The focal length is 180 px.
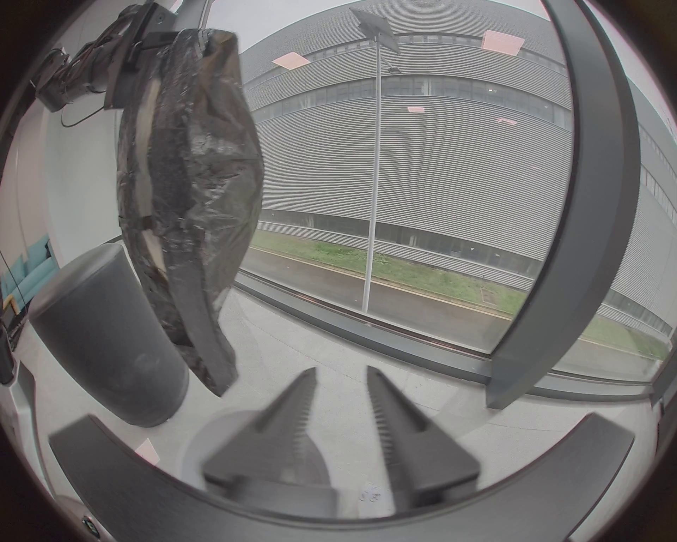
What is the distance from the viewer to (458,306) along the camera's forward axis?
0.47 metres

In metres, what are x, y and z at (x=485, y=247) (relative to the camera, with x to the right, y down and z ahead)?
(0.358, -0.060, 0.367)

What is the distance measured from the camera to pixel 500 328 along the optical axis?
41.9cm

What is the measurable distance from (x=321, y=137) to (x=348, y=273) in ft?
1.39

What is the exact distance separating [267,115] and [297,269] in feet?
1.88

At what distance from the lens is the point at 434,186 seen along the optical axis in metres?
0.37

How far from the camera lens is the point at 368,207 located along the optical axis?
1.547ft

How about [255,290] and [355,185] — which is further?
[255,290]

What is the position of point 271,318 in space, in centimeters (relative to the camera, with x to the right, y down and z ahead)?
(-27.0, 18.6, 69.9)

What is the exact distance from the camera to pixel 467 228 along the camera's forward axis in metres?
0.37

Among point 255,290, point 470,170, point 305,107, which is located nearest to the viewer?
point 470,170

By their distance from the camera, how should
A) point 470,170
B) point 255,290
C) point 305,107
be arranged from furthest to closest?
point 255,290, point 305,107, point 470,170

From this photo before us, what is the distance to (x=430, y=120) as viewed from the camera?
0.30 metres

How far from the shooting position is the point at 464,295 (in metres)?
0.44

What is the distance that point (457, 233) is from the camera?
0.39m

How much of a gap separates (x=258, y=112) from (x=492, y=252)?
0.83 meters

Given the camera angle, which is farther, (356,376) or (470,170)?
(356,376)

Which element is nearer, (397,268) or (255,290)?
(397,268)

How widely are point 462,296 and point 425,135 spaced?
424 millimetres

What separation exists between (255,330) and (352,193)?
1.918 ft

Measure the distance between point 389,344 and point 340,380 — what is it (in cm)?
19.0

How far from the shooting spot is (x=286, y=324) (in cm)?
67.4

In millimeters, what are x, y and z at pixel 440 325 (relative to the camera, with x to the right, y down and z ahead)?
(322, 168, 520)
